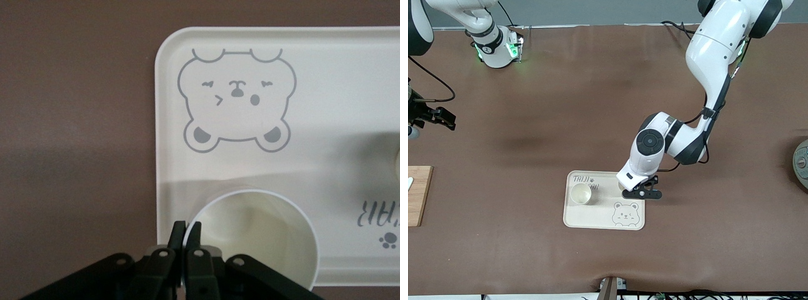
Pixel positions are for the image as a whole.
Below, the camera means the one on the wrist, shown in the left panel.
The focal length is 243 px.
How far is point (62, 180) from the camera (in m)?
0.219
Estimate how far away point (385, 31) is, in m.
0.202
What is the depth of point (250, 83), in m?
0.211
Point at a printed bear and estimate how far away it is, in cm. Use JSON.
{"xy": [236, 100], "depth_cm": 21.2}
